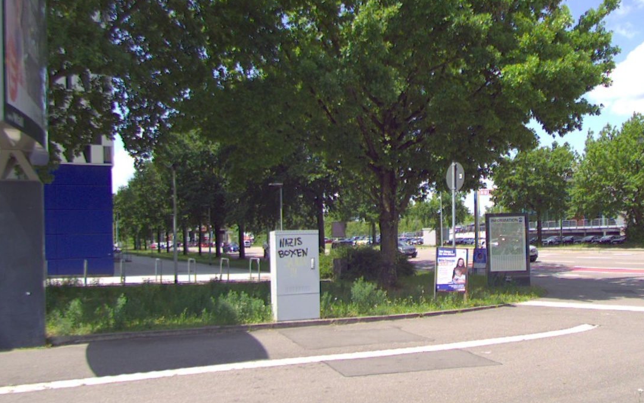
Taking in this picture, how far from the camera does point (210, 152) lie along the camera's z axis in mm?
54444

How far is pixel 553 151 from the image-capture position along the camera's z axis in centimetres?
6186

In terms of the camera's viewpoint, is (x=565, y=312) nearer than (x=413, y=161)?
Yes

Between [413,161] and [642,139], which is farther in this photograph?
[642,139]

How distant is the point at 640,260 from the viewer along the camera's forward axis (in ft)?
108

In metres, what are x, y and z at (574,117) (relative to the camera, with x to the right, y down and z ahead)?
(7.60, -2.43, 17.36)

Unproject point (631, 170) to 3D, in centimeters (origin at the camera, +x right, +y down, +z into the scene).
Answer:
(2690, -266, 4949)

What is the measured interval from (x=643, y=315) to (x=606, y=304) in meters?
2.02

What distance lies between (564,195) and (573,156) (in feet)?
14.9

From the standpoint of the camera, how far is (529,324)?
31.2 ft

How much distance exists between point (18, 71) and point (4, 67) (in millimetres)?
1256

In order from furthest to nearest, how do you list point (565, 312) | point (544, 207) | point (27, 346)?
1. point (544, 207)
2. point (565, 312)
3. point (27, 346)

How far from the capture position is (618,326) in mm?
9240

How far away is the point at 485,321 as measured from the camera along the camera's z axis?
9891mm

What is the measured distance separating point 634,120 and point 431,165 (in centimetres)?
4430

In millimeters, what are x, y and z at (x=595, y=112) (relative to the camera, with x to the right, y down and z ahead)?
(7753, -2435, 16310)

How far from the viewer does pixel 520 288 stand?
16.6 meters

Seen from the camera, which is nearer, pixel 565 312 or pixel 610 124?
pixel 565 312

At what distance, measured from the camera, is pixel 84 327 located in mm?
9673

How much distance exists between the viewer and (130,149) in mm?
14492

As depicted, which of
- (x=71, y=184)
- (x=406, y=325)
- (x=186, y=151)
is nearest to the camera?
(x=406, y=325)

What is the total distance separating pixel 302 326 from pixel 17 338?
3.95 m

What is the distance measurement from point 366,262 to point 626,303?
39.7ft
